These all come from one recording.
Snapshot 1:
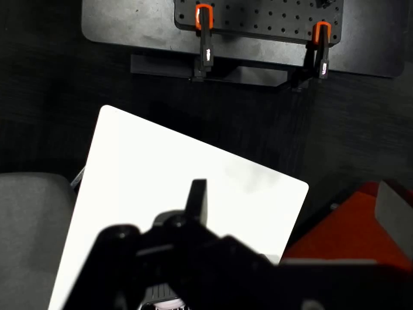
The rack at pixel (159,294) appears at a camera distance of 0.57 metres.
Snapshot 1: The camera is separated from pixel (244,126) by 1.42 metres.
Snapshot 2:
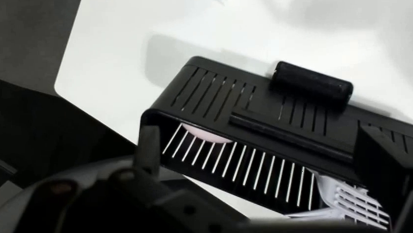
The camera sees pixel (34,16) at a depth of 0.75 metres.
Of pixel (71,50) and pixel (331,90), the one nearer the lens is pixel (331,90).
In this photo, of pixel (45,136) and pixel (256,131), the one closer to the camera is pixel (256,131).
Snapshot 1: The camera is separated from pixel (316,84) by 1.45 metres.
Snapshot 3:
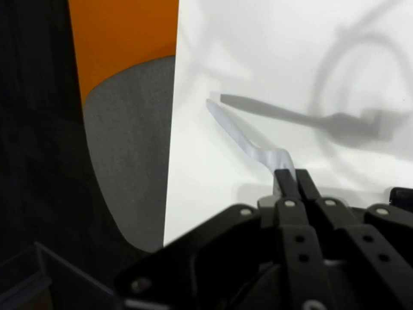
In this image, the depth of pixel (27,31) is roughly 1.75 metres.
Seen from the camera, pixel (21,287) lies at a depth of 2.62 metres.
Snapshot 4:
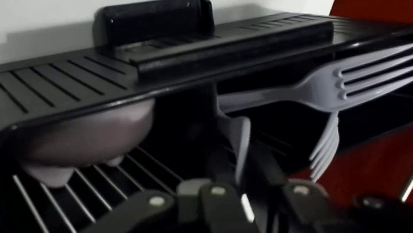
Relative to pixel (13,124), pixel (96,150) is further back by 0.04 metres.
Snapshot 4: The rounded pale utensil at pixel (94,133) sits 0.18 metres from the camera.
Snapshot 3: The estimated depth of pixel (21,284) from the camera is 2.64 metres.
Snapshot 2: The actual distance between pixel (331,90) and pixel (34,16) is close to 0.66 metres.
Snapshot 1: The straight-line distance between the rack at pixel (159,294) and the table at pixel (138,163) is 0.24 metres.
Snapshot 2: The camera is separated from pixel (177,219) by 0.09 metres.
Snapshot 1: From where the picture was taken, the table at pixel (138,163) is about 0.63 metres away.
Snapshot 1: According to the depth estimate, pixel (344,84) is 1.47 metres from the camera.
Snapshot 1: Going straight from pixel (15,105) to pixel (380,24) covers 1.26 metres.
